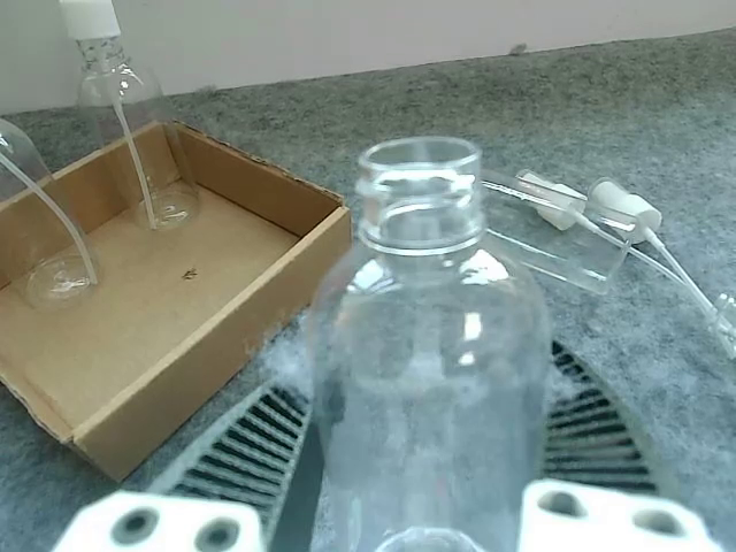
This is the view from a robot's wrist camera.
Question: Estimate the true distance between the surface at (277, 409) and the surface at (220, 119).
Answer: 33.3 cm.

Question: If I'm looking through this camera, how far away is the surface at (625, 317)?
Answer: 25.5 cm.

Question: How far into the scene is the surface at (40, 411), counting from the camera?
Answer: 18.9 cm.

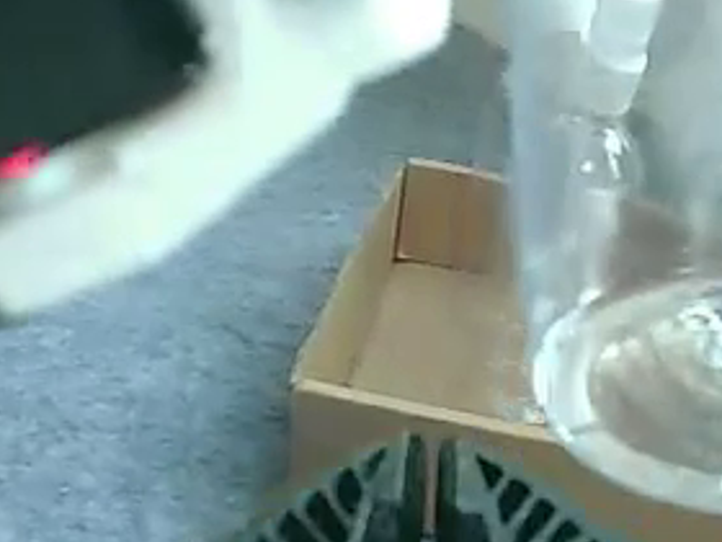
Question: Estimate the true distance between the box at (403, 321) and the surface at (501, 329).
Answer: 3.4 cm.

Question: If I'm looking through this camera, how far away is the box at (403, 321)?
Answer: 39.8 cm.

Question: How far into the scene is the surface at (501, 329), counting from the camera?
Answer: 39.9 cm.

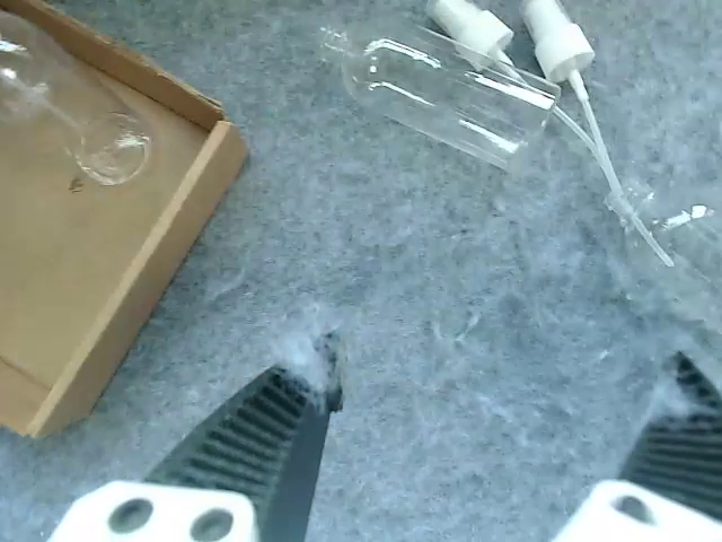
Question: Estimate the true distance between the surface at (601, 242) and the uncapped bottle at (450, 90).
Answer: 10.4 cm.

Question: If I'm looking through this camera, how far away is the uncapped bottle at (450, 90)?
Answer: 25.6 cm.

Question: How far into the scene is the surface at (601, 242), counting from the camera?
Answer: 24.4 cm.

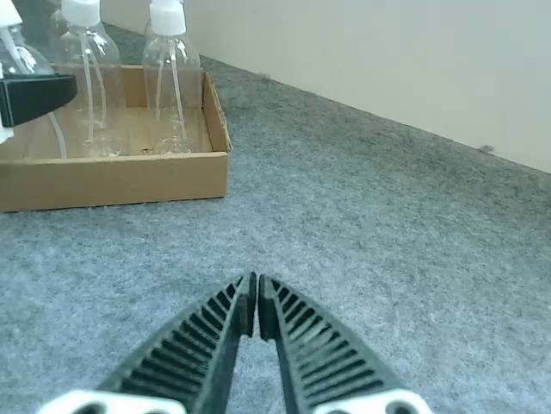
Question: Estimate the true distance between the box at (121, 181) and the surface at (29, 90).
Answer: 7.8 cm.

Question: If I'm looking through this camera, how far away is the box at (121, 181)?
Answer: 26.6 cm.

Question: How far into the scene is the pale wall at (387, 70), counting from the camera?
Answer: 41.1 cm.

